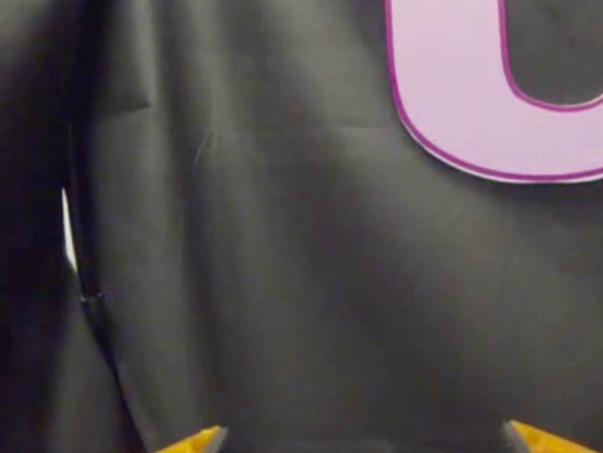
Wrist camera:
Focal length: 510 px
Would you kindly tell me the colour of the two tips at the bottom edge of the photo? The two tips are orange-yellow, with grey at their ends.
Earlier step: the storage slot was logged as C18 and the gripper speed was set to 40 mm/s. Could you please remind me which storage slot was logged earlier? The storage slot logged earlier was C18.
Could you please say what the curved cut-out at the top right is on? On the dark sheet.
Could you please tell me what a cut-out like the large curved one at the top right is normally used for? A cut-out like that is normally used as decoration or to spell out words on a display.
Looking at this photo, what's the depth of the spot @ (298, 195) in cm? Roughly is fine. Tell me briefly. Approximately 40 centimeters.
